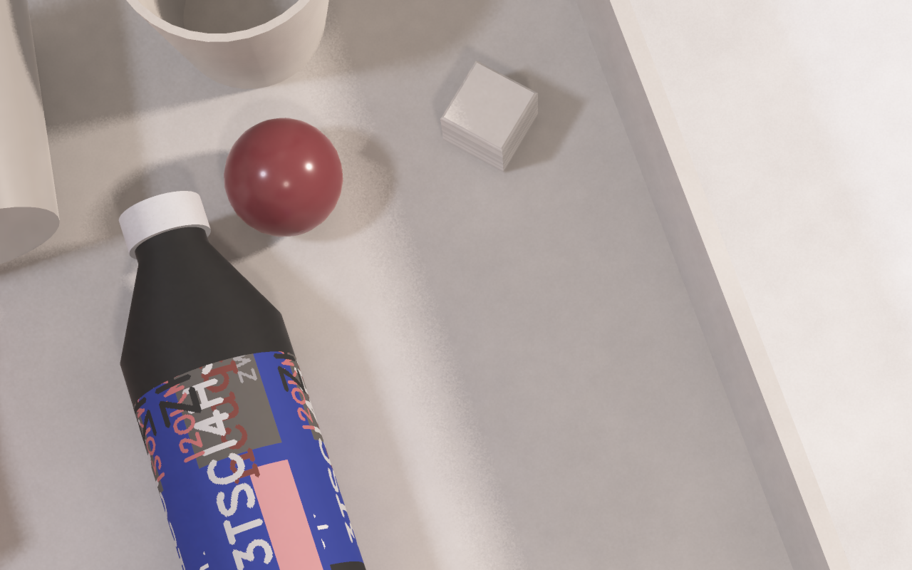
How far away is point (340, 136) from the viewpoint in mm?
804

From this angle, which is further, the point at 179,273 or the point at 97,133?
the point at 97,133

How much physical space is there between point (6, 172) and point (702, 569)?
278mm

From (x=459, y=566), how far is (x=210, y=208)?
162 mm

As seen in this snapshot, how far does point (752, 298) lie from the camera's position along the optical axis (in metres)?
0.785

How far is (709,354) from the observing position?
30.62 inches

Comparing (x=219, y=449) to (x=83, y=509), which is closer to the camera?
(x=219, y=449)

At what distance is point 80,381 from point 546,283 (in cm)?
17.3

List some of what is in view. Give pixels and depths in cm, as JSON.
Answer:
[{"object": "cube", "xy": [489, 115], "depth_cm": 77.7}]

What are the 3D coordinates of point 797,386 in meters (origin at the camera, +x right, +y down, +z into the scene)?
(0.123, 0.037, 0.777)

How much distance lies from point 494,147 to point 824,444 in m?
0.159

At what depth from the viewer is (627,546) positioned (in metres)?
0.761

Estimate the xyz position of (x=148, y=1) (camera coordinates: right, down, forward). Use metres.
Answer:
(-0.109, -0.101, 0.766)

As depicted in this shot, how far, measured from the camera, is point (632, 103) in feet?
2.504

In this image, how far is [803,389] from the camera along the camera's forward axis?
30.56 inches

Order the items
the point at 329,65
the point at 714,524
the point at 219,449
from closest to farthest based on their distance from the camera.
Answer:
the point at 219,449, the point at 714,524, the point at 329,65

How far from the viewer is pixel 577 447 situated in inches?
30.35

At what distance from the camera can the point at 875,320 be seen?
30.77 inches
